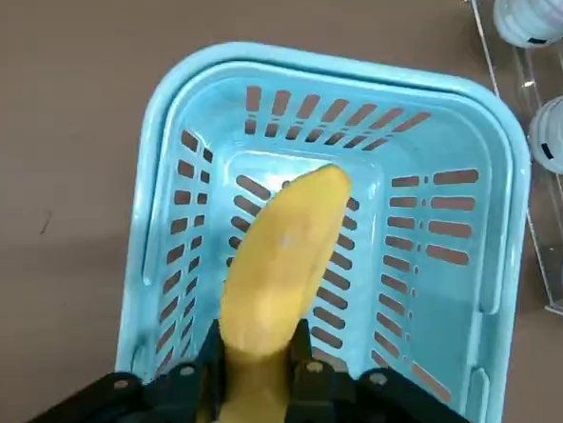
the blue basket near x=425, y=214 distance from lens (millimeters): 264
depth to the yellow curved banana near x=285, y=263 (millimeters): 136
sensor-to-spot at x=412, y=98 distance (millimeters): 191
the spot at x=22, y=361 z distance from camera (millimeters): 311
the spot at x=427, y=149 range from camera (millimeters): 250
